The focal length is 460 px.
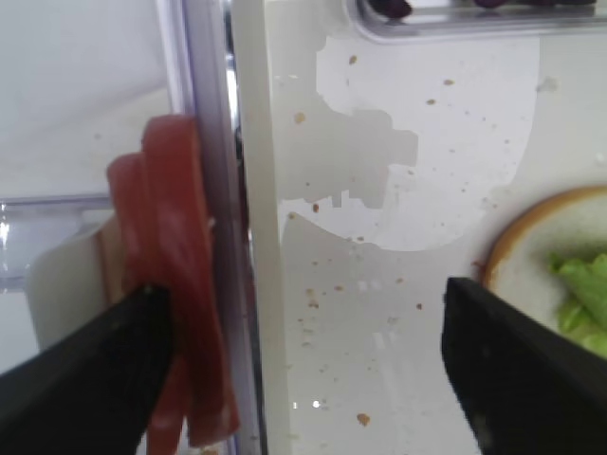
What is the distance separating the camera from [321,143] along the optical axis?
0.159 metres

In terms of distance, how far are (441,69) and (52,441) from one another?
0.465 feet

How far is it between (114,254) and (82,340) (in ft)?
0.119

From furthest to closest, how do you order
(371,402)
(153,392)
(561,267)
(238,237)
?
(371,402)
(238,237)
(561,267)
(153,392)

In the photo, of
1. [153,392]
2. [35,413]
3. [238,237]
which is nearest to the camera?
[35,413]

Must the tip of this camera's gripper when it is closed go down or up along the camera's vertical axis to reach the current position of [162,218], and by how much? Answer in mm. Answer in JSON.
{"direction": "up", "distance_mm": 25}

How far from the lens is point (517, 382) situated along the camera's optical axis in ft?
0.276

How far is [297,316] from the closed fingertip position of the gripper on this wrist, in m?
0.063

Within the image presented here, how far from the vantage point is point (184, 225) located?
0.345 ft

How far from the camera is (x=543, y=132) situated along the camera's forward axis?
0.531 ft

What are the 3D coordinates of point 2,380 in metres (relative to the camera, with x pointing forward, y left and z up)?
(0.073, 0.047, -0.027)

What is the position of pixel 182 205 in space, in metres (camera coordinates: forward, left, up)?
(0.106, 0.028, 0.000)

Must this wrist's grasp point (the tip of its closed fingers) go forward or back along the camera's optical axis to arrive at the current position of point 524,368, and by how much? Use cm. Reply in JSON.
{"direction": "back", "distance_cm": 3.9}

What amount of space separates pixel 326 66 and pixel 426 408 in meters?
0.148

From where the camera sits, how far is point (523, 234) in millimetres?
161

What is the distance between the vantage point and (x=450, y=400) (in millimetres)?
200

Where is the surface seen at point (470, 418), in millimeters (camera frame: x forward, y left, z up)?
(105, -37, -48)

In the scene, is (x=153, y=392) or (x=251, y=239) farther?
(x=251, y=239)

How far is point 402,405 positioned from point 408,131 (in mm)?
118

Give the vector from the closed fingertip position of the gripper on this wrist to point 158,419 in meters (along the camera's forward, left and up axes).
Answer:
(0.001, 0.039, -0.028)

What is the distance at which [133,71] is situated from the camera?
150 millimetres

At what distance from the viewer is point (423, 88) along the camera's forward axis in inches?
6.09

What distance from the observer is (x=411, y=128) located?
159mm

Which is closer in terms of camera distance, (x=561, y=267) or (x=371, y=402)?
(x=561, y=267)

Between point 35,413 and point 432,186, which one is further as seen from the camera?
point 432,186

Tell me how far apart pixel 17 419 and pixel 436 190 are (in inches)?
5.52
